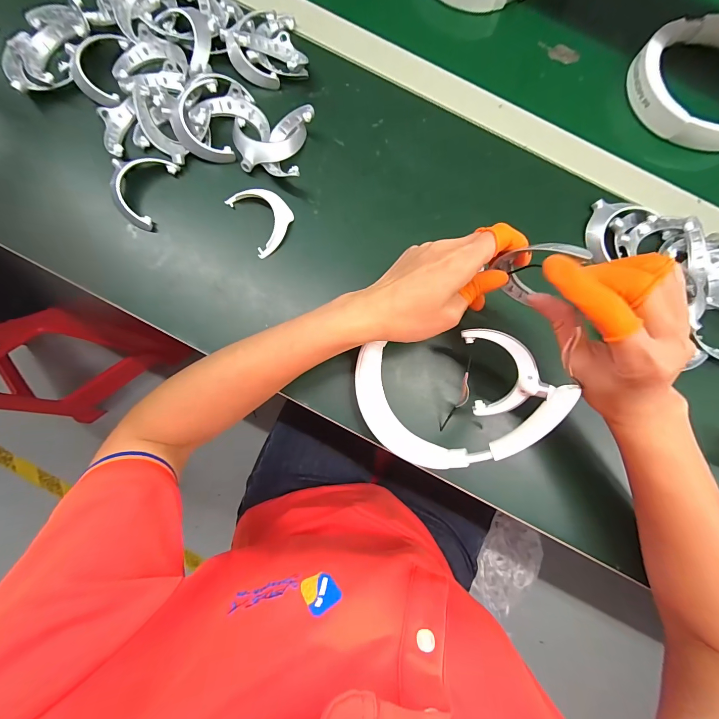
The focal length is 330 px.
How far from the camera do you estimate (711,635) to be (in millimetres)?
238

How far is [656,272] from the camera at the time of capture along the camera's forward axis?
177mm

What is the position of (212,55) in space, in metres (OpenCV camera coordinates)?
(-0.152, -0.313, 0.339)

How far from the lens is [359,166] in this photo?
0.343 meters

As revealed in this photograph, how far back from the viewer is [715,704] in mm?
225

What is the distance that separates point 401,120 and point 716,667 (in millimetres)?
531

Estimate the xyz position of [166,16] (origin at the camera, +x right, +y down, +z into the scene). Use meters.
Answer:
(-0.201, -0.357, 0.343)

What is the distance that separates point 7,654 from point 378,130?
45.3cm

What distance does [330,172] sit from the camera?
34.1cm

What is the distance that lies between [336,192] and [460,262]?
0.608ft

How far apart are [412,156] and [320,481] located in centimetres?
43.5

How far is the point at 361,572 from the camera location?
0.230m

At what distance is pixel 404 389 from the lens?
33.1 cm

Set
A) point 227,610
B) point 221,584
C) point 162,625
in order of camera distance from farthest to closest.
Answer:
1. point 221,584
2. point 227,610
3. point 162,625

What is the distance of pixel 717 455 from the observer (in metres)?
0.321

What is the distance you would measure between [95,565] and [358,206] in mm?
343

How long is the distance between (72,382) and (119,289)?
767 mm

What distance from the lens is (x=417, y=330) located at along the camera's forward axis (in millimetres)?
238

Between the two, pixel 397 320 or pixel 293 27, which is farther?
pixel 293 27

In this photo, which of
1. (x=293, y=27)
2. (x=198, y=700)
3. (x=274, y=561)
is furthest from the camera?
(x=293, y=27)

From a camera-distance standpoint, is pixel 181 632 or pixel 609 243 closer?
pixel 181 632

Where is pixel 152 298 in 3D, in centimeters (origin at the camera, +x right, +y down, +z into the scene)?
(-36.3, -10.8, 57.8)
